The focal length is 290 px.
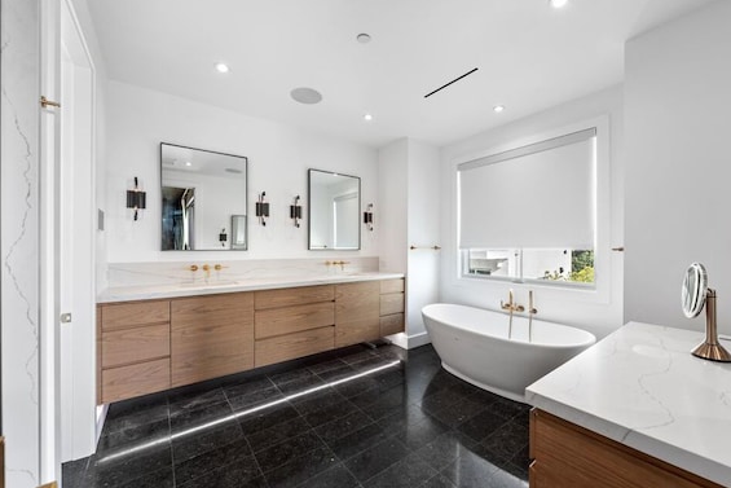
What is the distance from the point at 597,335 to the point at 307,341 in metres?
2.60

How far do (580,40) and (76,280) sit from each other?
3.41 metres

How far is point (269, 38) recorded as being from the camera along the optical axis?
1967mm

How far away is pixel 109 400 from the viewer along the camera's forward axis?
6.57ft

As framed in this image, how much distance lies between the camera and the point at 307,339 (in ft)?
9.34

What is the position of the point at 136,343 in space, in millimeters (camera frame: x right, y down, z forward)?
(-1574, 694, 2101)

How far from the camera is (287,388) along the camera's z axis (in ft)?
8.39

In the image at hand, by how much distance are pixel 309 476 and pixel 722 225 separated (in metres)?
2.53

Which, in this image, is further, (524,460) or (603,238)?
(603,238)

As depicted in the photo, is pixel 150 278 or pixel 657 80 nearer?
pixel 657 80

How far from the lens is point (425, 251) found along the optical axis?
12.2 feet

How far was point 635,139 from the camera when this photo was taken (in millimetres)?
1700

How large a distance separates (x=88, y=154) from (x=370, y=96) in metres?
2.06

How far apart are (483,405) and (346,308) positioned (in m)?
1.55

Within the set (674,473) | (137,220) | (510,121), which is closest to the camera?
(674,473)

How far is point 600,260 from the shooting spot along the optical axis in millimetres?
2419

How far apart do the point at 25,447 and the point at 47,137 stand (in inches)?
35.8

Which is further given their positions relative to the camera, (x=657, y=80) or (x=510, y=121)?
(x=510, y=121)

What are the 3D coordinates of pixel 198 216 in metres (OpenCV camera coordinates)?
(-1.56, -0.25, 2.84)

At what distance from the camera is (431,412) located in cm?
214

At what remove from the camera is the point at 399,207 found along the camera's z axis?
145 inches

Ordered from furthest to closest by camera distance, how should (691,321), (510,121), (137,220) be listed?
1. (510,121)
2. (137,220)
3. (691,321)

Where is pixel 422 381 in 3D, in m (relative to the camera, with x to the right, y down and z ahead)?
(0.54, 1.26, 2.64)
